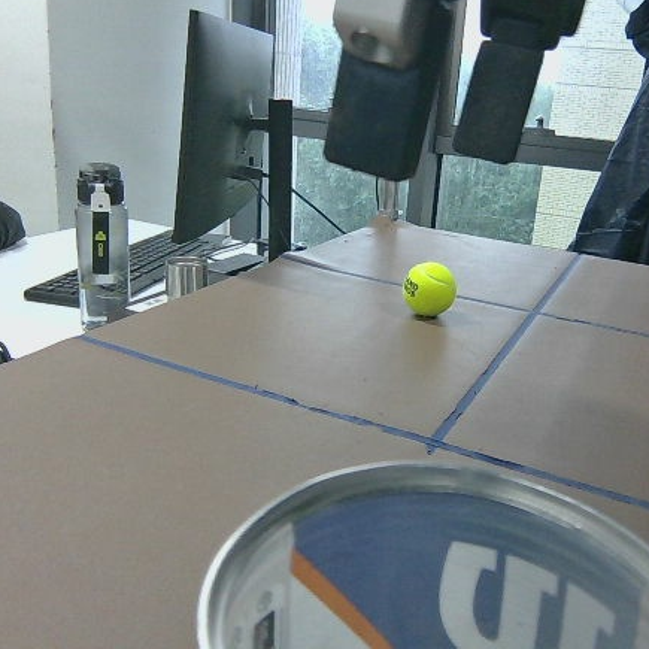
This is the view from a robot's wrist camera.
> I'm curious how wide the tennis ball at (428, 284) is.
About 2.5 in.
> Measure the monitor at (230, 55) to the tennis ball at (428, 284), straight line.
About 20.1 in.
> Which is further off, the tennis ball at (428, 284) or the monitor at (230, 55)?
The monitor.
